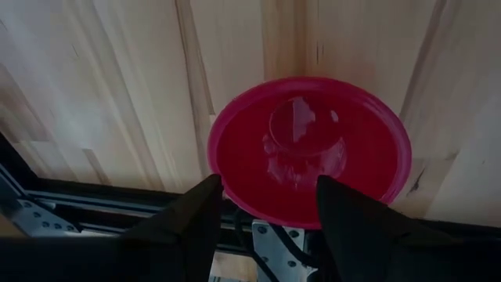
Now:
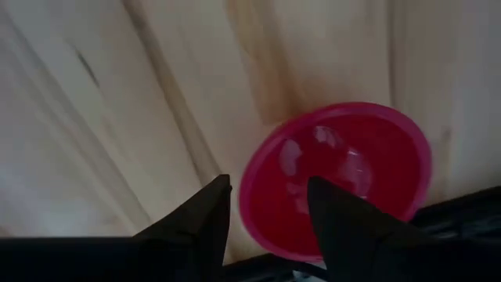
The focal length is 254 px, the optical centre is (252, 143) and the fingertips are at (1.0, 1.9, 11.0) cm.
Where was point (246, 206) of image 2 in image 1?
[215, 144]
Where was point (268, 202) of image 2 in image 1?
[240, 150]
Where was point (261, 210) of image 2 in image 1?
[228, 154]
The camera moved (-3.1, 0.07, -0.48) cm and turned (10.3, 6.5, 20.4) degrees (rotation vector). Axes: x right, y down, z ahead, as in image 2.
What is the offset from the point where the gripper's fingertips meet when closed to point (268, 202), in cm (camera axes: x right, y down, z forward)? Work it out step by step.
In image 1: (240, 150)
Lens distortion: small
Corrected for the turn = (240, 150) rotated by (-10.3, -6.5, -20.4) degrees = (222, 205)
Shift in x = 222 − 268 = -46 px
Pixels from centre = 222 − 252 = -30 px
Depth = (focal length × move right − pixels from centre × move ahead) ÷ shift = (254 × (-3.1) − (-30) × (-0.48)) ÷ (-46) = (-787.4 − 14.4) ÷ (-46) = -801.8 ÷ (-46) = 17.4 cm
Right of the camera = (x − centre x) × depth ÷ focal length = (268 − 252) × 17.4 ÷ 254 = 1.1 cm
Down from the camera = (y − centre y) × depth ÷ focal length = (202 − 143) × 17.4 ÷ 254 = 4.0 cm
Offset = (right, down, depth) − fingertips = (1.1, 4.0, 17.4) − (1.0, 1.9, 11.0) = (0.1, 2.1, 6.4) cm
Is that point where the fingertips would close? no
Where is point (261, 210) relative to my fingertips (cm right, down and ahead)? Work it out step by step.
In image 1: (228, 154)
Lens distortion: small
Corrected for the turn = (228, 154) rotated by (-10.3, -6.5, -20.4) degrees = (212, 214)
Shift in x = 212 − 261 = -49 px
Pixels from centre = 212 − 252 = -40 px
Depth = (focal length × move right − pixels from centre × move ahead) ÷ shift = (254 × (-3.1) − (-40) × (-0.48)) ÷ (-49) = (-787.4 − 19.2) ÷ (-49) = -806.6 ÷ (-49) = 16.5 cm
Right of the camera = (x − centre x) × depth ÷ focal length = (261 − 252) × 16.5 ÷ 254 = 0.6 cm
Down from the camera = (y − centre y) × depth ÷ focal length = (210 − 143) × 16.5 ÷ 254 = 4.4 cm
Offset = (right, down, depth) − fingertips = (0.6, 4.4, 16.5) − (1.0, 1.9, 11.0) = (-0.4, 2.5, 5.5) cm
Is that point where the fingertips would close? no
